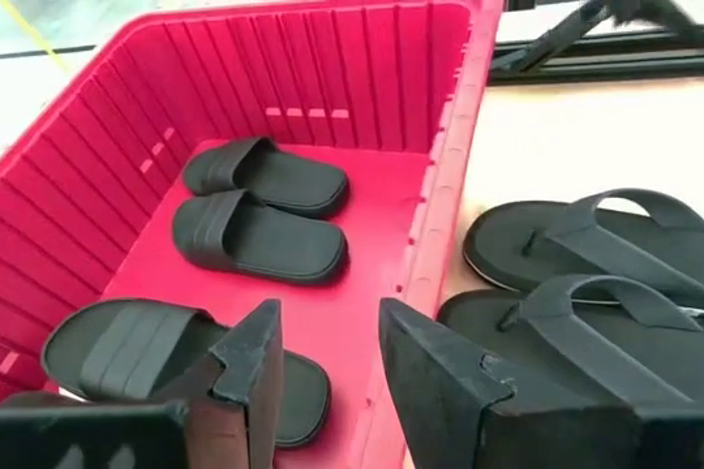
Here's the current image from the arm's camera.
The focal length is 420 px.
<question>Trimming the image upward from its lower edge, which of the strap at <584, 347> or the black rubber thong flip-flop at <536, 241> is the first to be trimmed off?</question>
<answer>the strap</answer>
<question>Is the black rubber thong flip-flop at <536, 241> lost if only the right half of the frame is kept?</question>
<answer>no</answer>
